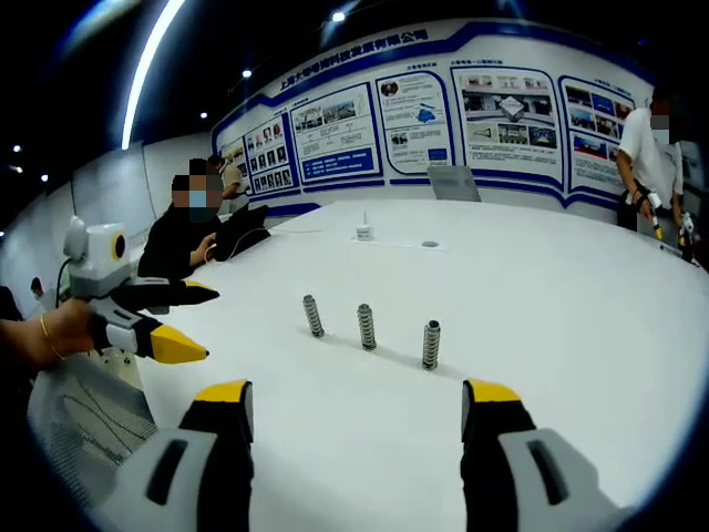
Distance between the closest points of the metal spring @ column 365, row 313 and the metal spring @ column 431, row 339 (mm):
60
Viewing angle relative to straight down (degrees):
66
